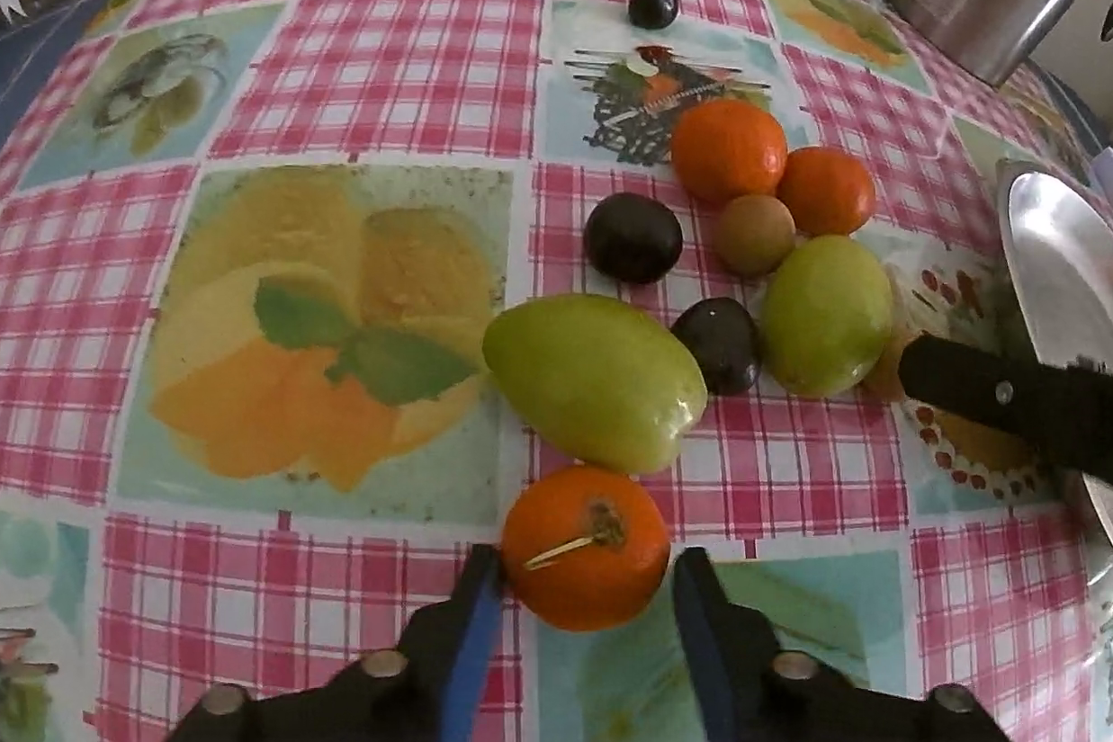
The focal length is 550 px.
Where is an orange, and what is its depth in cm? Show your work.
Location: (605, 578)
Edges: (526, 489), (643, 606)
Apparent size = sqrt((643 - 526)**2 + (606 - 489)**2) = 165 px
Real size ~ 3.5 cm
Distance from the camera = focal length * real size / apparent size = 550 * 3.5 / 165 = 11.7 cm
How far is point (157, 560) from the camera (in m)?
0.112
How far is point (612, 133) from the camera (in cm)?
18.5
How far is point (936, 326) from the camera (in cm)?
18.6
